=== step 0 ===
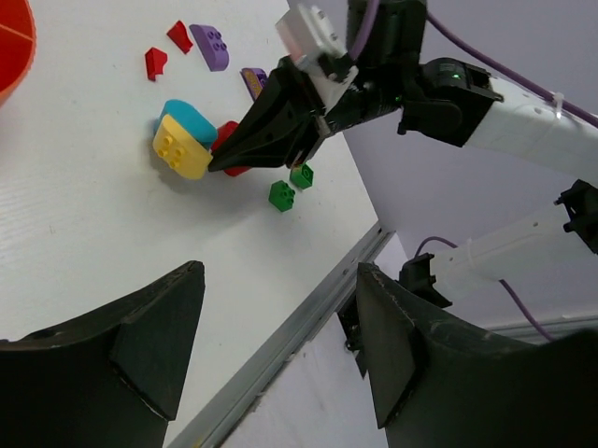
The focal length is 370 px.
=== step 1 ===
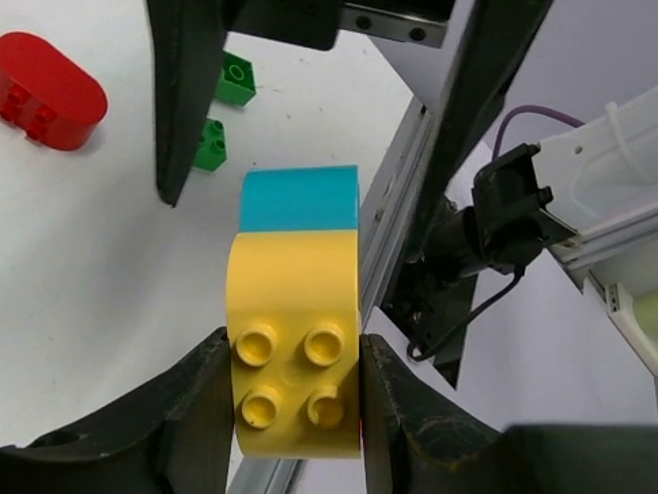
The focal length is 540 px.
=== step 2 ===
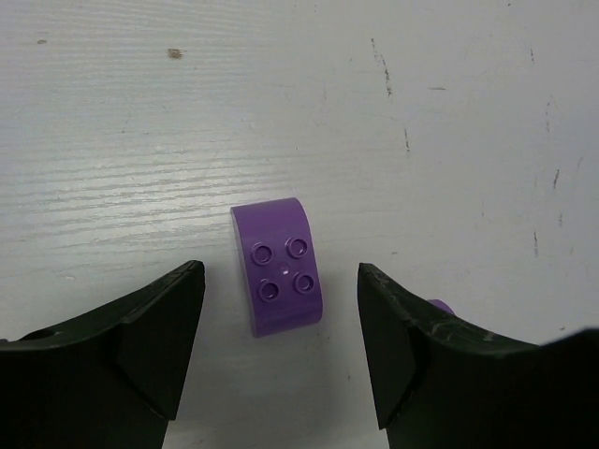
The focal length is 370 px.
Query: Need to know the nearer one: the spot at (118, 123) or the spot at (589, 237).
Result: The spot at (118, 123).
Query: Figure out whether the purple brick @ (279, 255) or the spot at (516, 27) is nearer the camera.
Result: The purple brick @ (279, 255).
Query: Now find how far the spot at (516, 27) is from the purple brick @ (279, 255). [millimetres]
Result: 210 millimetres.
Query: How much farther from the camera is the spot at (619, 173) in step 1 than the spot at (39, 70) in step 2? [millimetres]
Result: 233 millimetres.
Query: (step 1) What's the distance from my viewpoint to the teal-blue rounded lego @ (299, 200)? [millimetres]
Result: 143 millimetres.
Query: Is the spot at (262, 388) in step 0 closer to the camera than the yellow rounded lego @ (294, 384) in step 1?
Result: No.
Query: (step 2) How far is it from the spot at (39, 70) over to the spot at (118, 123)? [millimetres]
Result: 38 millimetres.
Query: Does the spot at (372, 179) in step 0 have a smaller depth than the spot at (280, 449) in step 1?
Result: No.
